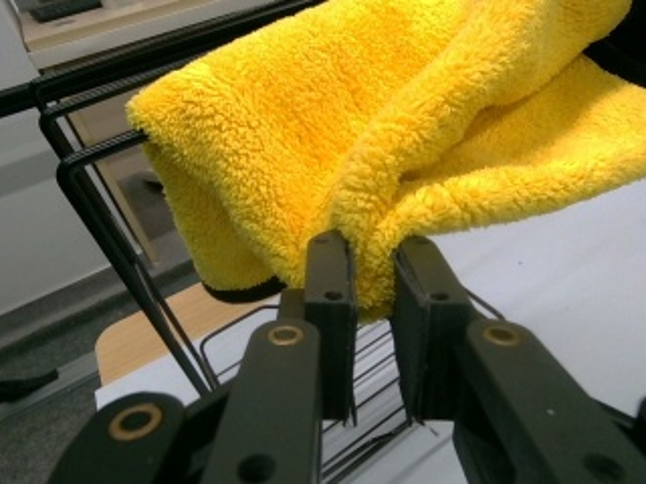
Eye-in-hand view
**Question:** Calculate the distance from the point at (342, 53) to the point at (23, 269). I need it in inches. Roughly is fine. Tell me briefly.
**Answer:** Somewhere around 57 inches.

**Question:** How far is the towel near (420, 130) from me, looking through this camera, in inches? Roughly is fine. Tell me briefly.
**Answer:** Roughly 4 inches.

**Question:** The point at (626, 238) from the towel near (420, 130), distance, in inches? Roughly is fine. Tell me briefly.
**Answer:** ~17 inches

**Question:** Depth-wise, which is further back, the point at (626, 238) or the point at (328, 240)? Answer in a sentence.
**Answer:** It's the point at (626, 238).

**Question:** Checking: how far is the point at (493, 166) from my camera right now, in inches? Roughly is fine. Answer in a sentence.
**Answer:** I'd estimate 5 inches.

